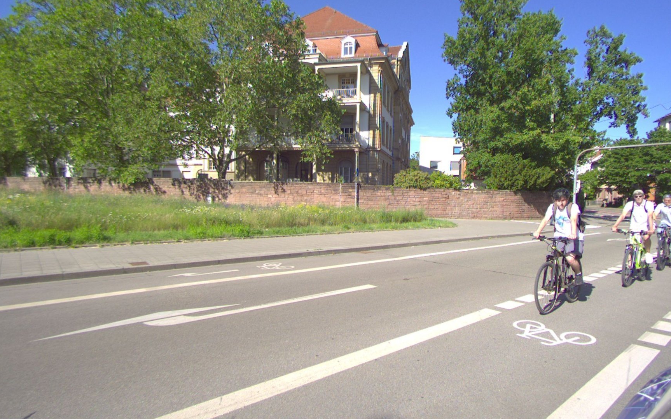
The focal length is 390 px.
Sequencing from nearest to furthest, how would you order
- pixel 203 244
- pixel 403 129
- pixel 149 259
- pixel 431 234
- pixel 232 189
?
pixel 149 259, pixel 203 244, pixel 431 234, pixel 232 189, pixel 403 129

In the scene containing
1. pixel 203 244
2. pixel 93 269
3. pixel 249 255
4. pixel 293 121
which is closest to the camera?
pixel 93 269

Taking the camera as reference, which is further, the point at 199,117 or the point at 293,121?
the point at 199,117

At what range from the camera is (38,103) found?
114 ft

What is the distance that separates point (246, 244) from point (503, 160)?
25.8m

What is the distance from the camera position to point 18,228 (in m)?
10.6

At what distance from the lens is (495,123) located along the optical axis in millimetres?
31828

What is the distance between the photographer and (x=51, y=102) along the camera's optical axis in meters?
31.4

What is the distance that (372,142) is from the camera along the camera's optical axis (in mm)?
40549

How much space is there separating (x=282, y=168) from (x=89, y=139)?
56.8 feet

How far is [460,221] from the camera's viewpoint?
80.2 ft

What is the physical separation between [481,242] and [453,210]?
1455cm

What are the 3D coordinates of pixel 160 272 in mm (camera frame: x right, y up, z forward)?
(-3575, -1246, 7975)

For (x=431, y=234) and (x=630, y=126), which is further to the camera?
(x=630, y=126)

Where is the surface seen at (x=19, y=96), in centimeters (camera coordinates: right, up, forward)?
(-2540, 877, 3123)

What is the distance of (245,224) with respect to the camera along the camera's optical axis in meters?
14.8

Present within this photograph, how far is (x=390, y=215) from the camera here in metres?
20.0

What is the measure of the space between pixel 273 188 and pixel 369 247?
1863 centimetres

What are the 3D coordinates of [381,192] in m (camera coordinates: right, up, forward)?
(3.43, 1.20, 28.46)

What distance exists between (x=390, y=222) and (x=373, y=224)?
156cm

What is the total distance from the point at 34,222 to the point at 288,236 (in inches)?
285

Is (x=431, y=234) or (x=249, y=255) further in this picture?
(x=431, y=234)

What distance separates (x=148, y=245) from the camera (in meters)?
10.4
